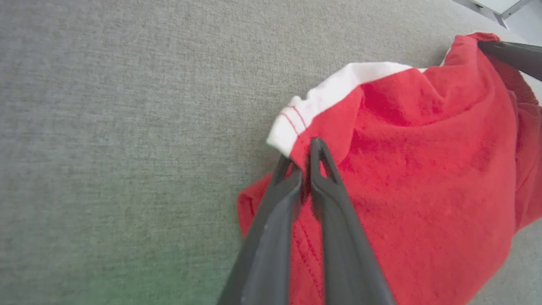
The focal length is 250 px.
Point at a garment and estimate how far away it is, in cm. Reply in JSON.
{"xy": [462, 161], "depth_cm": 15.7}
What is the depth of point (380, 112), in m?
0.15
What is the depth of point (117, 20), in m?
0.12
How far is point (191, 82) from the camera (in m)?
0.12
